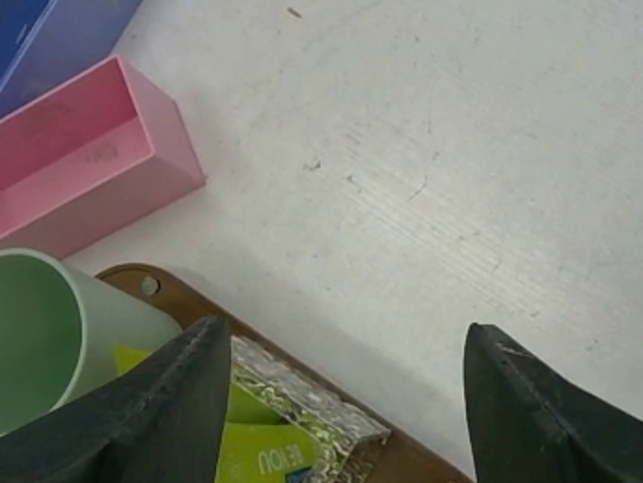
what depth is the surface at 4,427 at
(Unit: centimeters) 34.7 cm.
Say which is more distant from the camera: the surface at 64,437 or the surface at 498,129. The surface at 498,129.
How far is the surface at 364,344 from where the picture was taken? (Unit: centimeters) 44.9 cm.
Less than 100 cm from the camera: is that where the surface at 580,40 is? Yep.
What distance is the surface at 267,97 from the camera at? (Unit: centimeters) 50.3 cm.
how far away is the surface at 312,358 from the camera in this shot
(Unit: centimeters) 45.7 cm.
